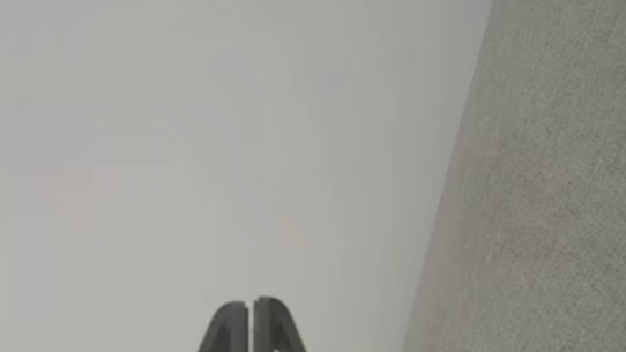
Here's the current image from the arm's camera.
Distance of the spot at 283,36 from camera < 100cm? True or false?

true

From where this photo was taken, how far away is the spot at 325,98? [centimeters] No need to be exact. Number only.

59

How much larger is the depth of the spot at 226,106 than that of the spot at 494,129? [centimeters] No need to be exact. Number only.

23

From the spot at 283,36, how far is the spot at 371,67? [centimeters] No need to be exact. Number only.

9

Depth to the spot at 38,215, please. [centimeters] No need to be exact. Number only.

59

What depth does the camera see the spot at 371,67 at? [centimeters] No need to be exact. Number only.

59

